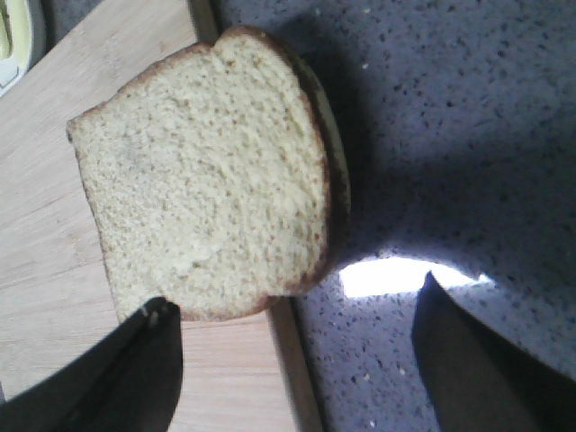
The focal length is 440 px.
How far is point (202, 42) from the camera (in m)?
0.172
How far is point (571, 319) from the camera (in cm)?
13.9
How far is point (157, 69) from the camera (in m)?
0.187
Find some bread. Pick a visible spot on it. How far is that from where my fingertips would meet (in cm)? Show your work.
Where the fingertips would meet: pixel (296, 327), depth ≈ 11.7 cm
Bread: pixel (212, 164), depth ≈ 17.6 cm
Ahead = object depth - fingertip depth = 17.6 - 11.7 = 5.9 cm
Right of the fingertips ≈ -3.2 cm
Down from the fingertips ≈ -4.8 cm
Distance = √(ahead² + right² + down²) = √(5.9² + (-3.2)² + (-4.8)²) = 8.3 cm
